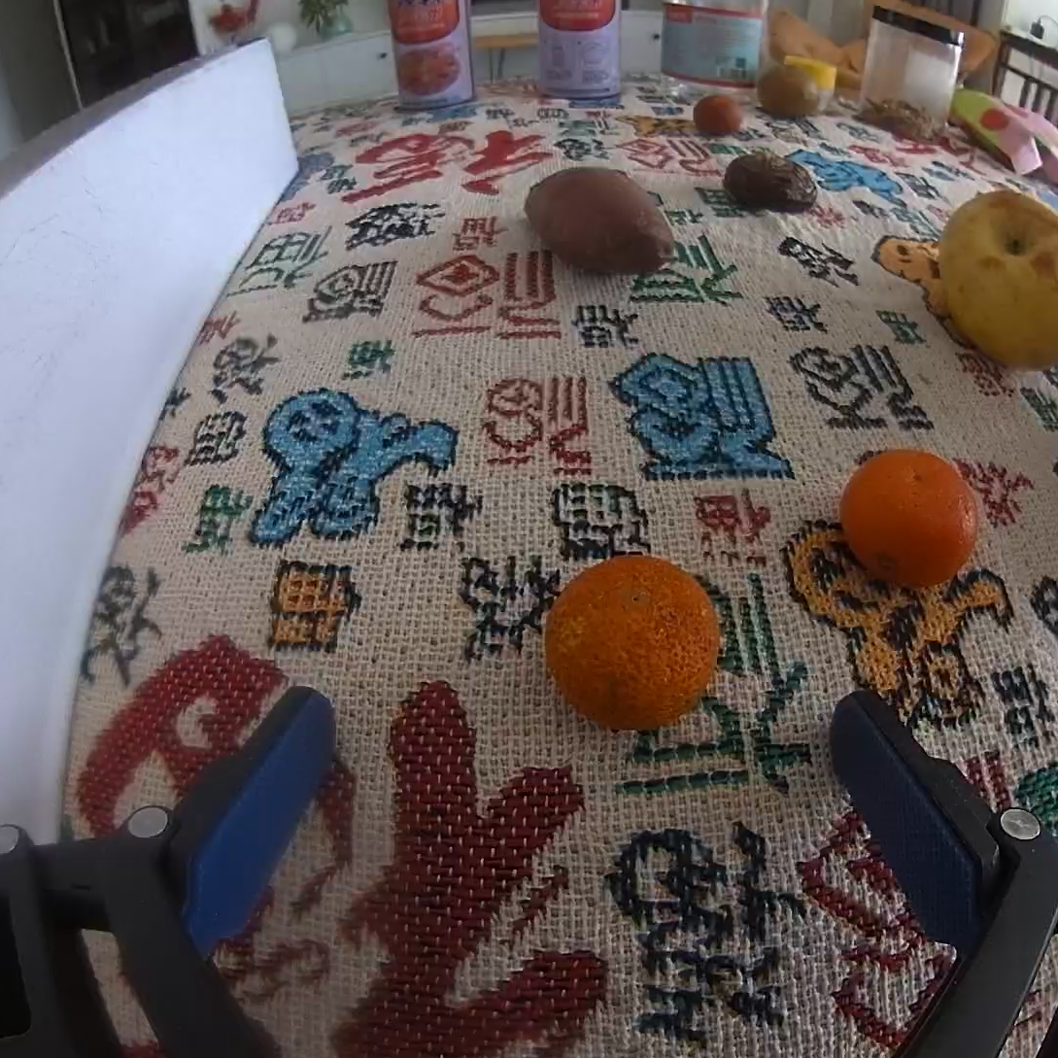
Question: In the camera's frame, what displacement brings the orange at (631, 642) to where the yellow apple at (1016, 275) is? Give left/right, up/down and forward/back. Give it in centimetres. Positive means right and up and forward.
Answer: 13.8, 10.3, 5.2

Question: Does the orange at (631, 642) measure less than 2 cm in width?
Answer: No.

